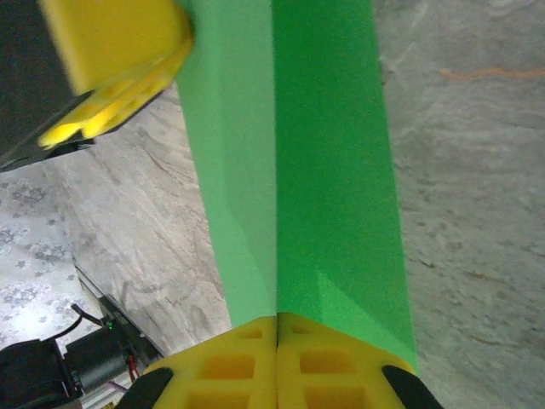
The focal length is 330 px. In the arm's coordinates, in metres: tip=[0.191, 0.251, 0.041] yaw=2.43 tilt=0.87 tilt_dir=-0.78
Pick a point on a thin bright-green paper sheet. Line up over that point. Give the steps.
Thin bright-green paper sheet: at (281, 89)
Where the gripper would land: (327, 299)
Offset right in the image: about -0.021 m
Offset up in the image: about 0.063 m
Image right, in the arm's axes = (cos(yaw), sin(yaw)) = (cos(2.43), sin(2.43)) = (-0.757, 0.653)
Image up, in the arm's axes = (-sin(yaw), cos(yaw)) = (-0.653, -0.757)
Move = offset right * image right + offset up * image up = -0.021 * (-0.757, 0.653) + 0.063 * (-0.653, -0.757) = (-0.025, -0.061) m
Goal = tip + move = (0.191, 0.251) + (-0.025, -0.061) = (0.166, 0.190) m
Length of the move = sqrt((-0.025)^2 + (-0.061)^2) = 0.066 m
Lined up before moving (within 0.02 m)? 0.066 >= 0.02, so no
